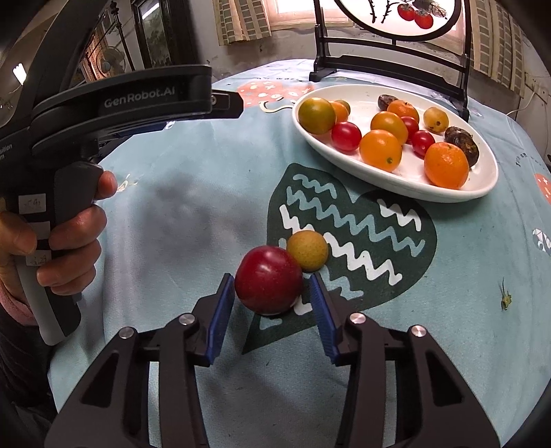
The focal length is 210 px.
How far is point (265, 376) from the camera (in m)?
0.10
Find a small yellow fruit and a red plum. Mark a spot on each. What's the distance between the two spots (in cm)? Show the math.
Small yellow fruit: pixel (307, 250), depth ≈ 12.4 cm
Red plum: pixel (269, 280), depth ≈ 10.2 cm
Gap across the image ≈ 2.5 cm
Depth gap = 12.4 - 10.2 = 2.2 cm
Straight-line distance = √(gap across the image² + depth gap²) = √(2.5² + 2.2²) = 3.3 cm
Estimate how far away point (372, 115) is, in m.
0.25
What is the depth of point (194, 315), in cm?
7.7
